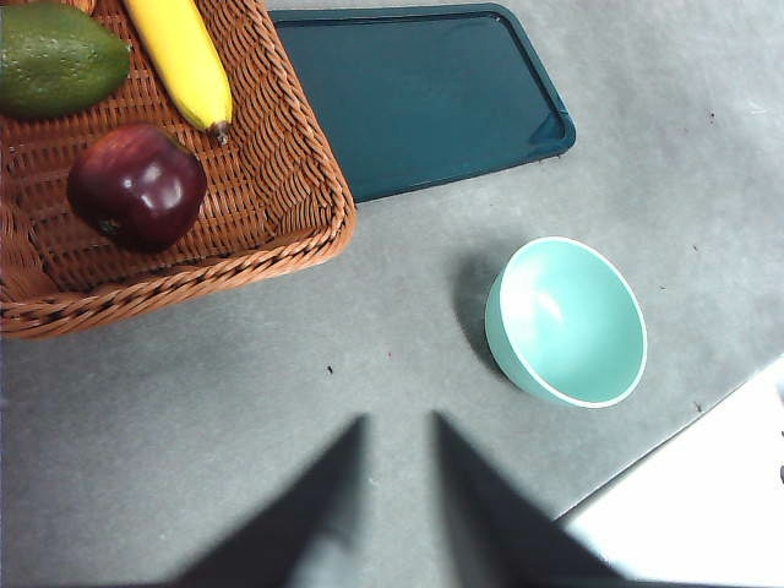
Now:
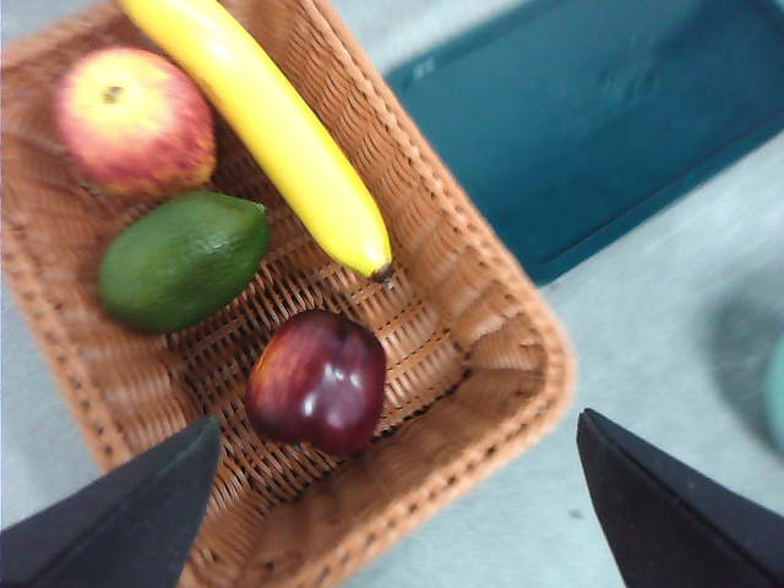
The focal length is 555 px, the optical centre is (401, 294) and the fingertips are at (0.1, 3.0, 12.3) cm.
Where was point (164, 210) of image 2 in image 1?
[45, 5]
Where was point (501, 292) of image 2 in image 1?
[315, 161]
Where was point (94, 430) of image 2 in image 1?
out of view
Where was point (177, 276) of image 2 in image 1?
[41, 53]
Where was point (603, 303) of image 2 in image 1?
[388, 229]
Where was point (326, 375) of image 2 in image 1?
[154, 162]
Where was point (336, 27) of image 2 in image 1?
out of view
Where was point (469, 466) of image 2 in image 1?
[253, 264]
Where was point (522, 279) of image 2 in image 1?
[333, 157]
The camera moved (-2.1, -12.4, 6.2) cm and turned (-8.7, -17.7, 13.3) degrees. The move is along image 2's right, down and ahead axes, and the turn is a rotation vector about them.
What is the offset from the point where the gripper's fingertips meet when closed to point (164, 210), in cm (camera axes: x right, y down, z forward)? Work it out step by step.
In image 1: (45, 5)
Lens distortion: small
With the camera's turn undone = (45, 5) rotated by (8.7, 17.7, -13.3) degrees = (176, 11)
Shift in y = 11 - 210 = -199 px
Pixels from centre = 11 - 294 = -283 px
Depth = (focal length * move down - pixels from centre * move ahead) / shift = (555 * (-12.4) - (-283) * 6.2) / (-199) = (-6882 - (-1754.6)) / (-199) = -5127.4 / (-199) = 25.8 cm
Right of the camera = (x - centre x) * depth / focal length = (164 - 401) * 25.8 / 555 = -11.0 cm
Down from the camera = (y - centre y) * depth / focal length = (210 - 294) * 25.8 / 555 = -3.9 cm
Offset = (right, down, depth) - fingertips = (-11.0, -3.9, 25.8) - (0.1, 3.0, 12.3) = (-11.1, -6.9, 13.5) cm
Would closing now pinch that exact spot? no
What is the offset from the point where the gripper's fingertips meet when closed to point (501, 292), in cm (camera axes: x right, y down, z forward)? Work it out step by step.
In image 1: (315, 161)
Lens distortion: small
With the camera's turn undone = (315, 161) rotated by (8.7, 17.7, -13.3) degrees = (447, 74)
Shift in y = 74 - 292 = -218 px
Pixels from centre = 74 - 294 = -220 px
Depth = (focal length * move down - pixels from centre * move ahead) / shift = (555 * (-12.4) - (-220) * 6.2) / (-218) = (-6882 - (-1364)) / (-218) = -5518 / (-218) = 25.3 cm
Right of the camera = (x - centre x) * depth / focal length = (501 - 401) * 25.3 / 555 = 4.6 cm
Down from the camera = (y - centre y) * depth / focal length = (292 - 294) * 25.3 / 555 = -0.1 cm
Offset = (right, down, depth) - fingertips = (4.6, -0.1, 25.3) - (0.1, 3.0, 12.3) = (4.5, -3.1, 13.0) cm
Would closing now pinch that exact spot? no
